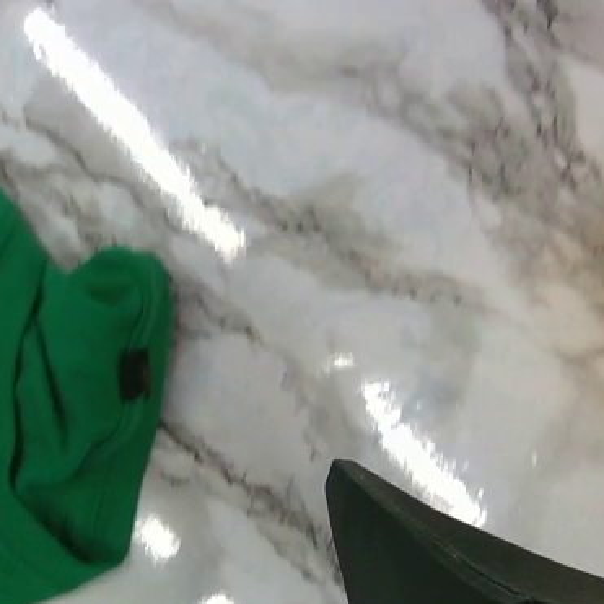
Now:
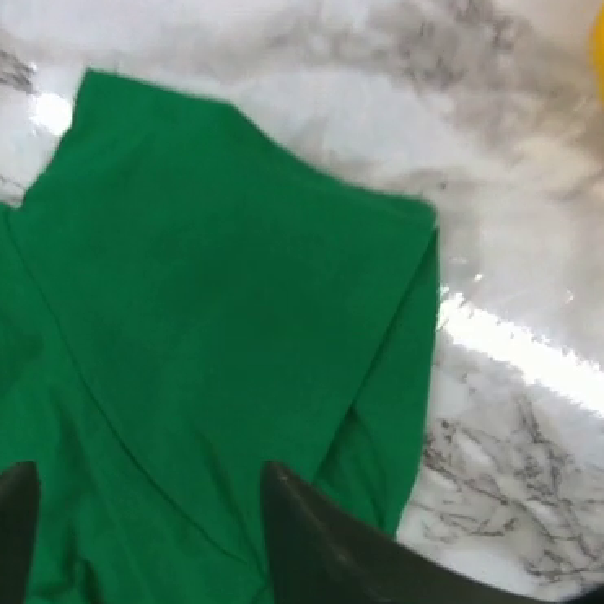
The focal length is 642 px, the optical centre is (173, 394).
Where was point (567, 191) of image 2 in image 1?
[574, 354]
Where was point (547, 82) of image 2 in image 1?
[596, 237]
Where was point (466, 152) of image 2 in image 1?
[493, 273]
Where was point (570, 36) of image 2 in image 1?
out of view
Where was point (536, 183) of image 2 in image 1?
[547, 334]
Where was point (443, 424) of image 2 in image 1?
hidden
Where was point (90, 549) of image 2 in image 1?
out of view
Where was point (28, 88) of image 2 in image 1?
out of view
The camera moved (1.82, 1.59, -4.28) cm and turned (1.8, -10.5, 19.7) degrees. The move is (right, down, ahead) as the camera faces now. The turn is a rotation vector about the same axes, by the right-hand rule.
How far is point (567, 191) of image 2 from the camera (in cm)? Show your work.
Same point in image 1: (574, 354)
Lens distortion: small
With the camera's turn undone = (574, 354) rotated by (-1.8, 10.5, -19.7) degrees = (715, 197)
Disparity in x = 715 - 567 = 148 px
Pixels from centre = 715 - 173 = 542 px
Depth = (focal length * move right - pixels from centre * move ahead) / disparity = (642 * 1.82 - 542 * (-4.28)) / 148 = (1168.44 - (-2319.76)) / 148 = 3488.2 / 148 = 23.6 cm
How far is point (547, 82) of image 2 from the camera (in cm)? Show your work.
Same point in image 1: (596, 237)
Lens distortion: too large to triangulate
Depth by eye: about 23.8 cm
